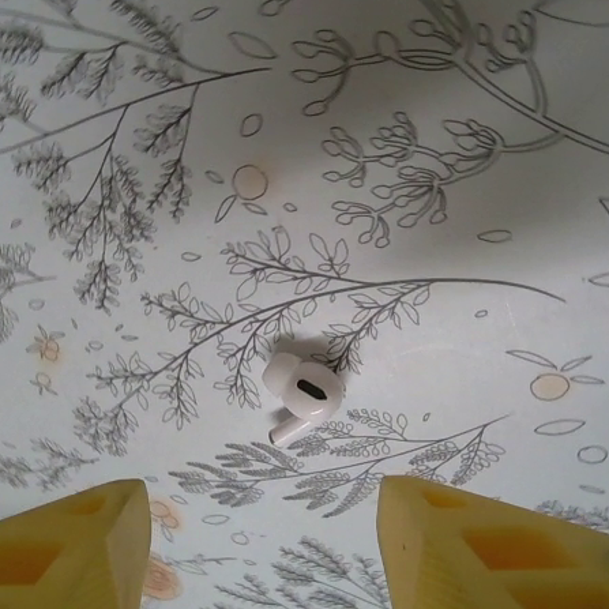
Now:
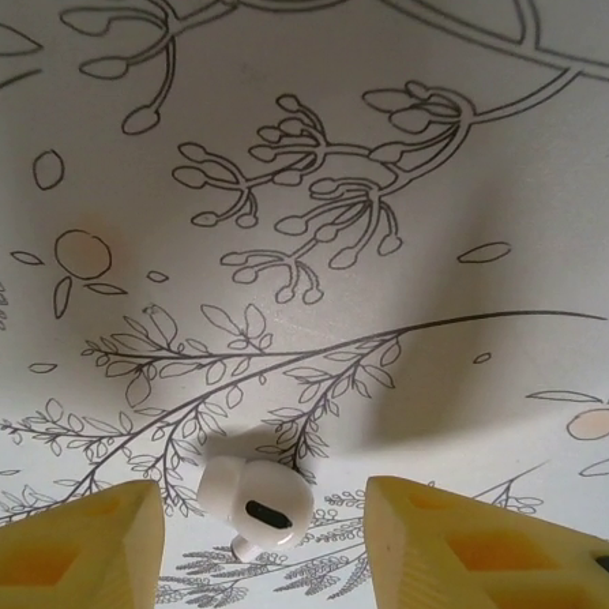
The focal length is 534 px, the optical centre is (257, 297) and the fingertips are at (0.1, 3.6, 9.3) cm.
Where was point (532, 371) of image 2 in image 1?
[512, 331]
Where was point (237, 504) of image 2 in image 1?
[285, 398]
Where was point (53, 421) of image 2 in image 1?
[179, 301]
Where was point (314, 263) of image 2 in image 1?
[389, 219]
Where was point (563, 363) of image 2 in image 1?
[533, 330]
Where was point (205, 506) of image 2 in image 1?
[259, 399]
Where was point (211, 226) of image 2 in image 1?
[334, 181]
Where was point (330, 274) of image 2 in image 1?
[397, 229]
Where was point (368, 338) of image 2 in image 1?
[409, 281]
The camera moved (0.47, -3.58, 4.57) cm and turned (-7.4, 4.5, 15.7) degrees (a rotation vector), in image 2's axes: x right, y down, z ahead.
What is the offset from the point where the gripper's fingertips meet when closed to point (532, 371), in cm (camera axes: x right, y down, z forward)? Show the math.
In image 1: (512, 331)
Lens distortion: small
With the camera's turn undone = (512, 331) rotated by (7.4, -4.5, -15.7) degrees = (455, 200)
Disparity in y = 200 - 371 = -171 px
Pixels from centre = 200 - 297 = -97 px
Depth = (focal length * move down - pixels from centre * move ahead) / disparity = (534 * (-3.58) - (-97) * 4.57) / (-171) = (-1911.72 - (-443.29)) / (-171) = -1468.43 / (-171) = 8.6 cm
Right of the camera = (x - centre x) * depth / focal length = (532 - 257) * 8.6 / 534 = 4.4 cm
Down from the camera = (y - centre y) * depth / focal length = (371 - 297) * 8.6 / 534 = 1.2 cm
Offset = (right, down, depth) - fingertips = (4.4, 1.2, 8.6) - (0.1, 3.6, 9.3) = (4.3, -2.4, -0.7) cm
Between the fingers? no
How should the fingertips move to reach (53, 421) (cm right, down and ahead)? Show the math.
In image 1: (179, 301)
Lens distortion: small
With the camera's turn undone = (179, 301) rotated by (7.4, -4.5, -15.7) degrees = (130, 259)
Disparity in y = 259 - 421 = -162 px
Pixels from centre = 259 - 297 = -38 px
Depth = (focal length * move down - pixels from centre * move ahead) / disparity = (534 * (-3.58) - (-38) * 4.57) / (-162) = (-1911.72 - (-173.66)) / (-162) = -1738.06 / (-162) = 10.7 cm
Right of the camera = (x - centre x) * depth / focal length = (53 - 257) * 10.7 / 534 = -4.1 cm
Down from the camera = (y - centre y) * depth / focal length = (421 - 297) * 10.7 / 534 = 2.5 cm
Offset = (right, down, depth) - fingertips = (-4.1, 2.5, 10.7) - (0.1, 3.6, 9.3) = (-4.2, -1.1, 1.4) cm
Between the fingers? no
